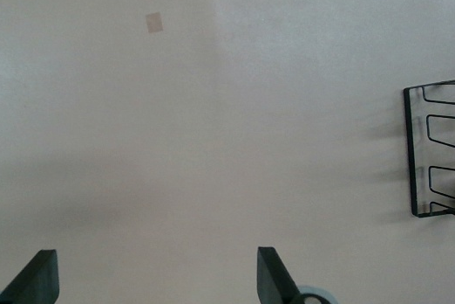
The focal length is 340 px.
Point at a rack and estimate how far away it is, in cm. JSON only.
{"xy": [430, 150], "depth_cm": 57.6}
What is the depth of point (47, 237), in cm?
58.3
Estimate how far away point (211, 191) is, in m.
0.58
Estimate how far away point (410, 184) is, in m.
0.58
